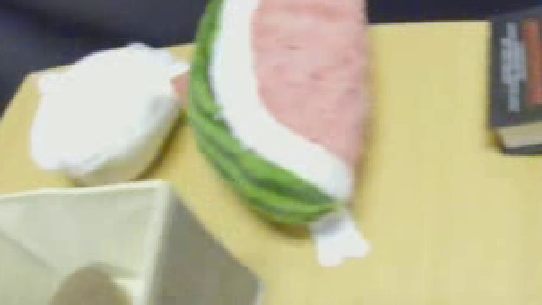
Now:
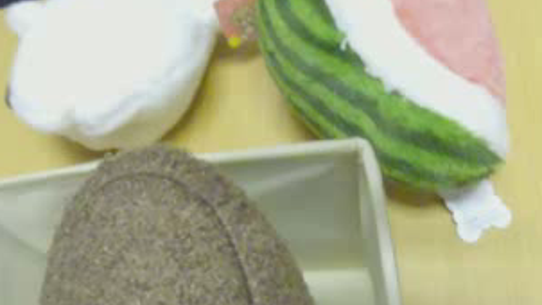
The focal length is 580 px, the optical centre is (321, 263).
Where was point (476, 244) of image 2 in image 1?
[334, 269]
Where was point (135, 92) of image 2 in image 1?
[107, 146]
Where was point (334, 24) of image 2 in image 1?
[215, 100]
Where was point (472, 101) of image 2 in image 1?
[310, 156]
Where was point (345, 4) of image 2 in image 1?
[223, 85]
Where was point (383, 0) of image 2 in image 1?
[251, 82]
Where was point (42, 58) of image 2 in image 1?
[49, 118]
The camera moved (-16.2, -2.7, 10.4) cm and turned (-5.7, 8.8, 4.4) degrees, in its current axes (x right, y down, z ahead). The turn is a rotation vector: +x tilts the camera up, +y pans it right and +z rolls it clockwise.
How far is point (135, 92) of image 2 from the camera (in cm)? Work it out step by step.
Match in image 1: (107, 146)
Lens distortion: too large to triangulate
Estimated depth ≈ 33.6 cm
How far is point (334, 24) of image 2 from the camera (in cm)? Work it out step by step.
Match in image 1: (215, 100)
Lens distortion: too large to triangulate
Estimated depth ≈ 28.5 cm
